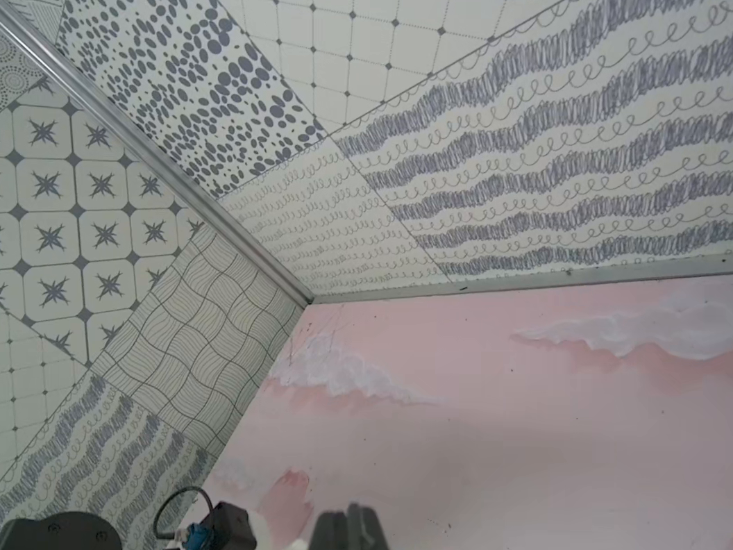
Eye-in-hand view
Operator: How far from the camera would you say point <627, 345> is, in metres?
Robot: roughly 0.444 m
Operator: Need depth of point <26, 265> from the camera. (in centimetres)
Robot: roughly 69.8 cm
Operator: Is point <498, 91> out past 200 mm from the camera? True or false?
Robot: true
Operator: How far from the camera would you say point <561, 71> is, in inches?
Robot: roughly 15.3 in
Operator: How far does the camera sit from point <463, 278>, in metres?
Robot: roughly 0.682 m
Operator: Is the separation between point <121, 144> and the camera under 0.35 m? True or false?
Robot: false
